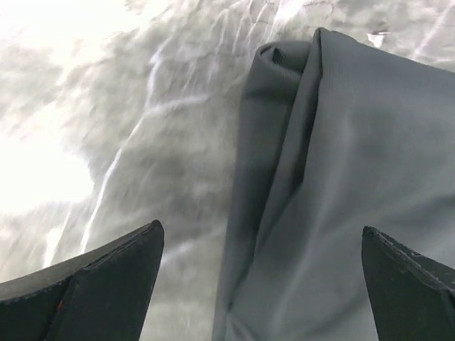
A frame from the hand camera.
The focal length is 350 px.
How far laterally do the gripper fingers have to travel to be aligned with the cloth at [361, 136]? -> Right: 5cm.
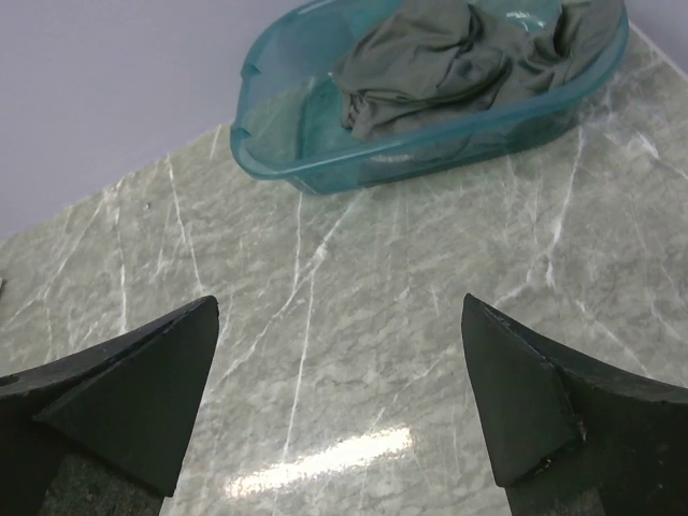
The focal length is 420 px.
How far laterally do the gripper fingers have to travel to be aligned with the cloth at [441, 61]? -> Right: 9cm.
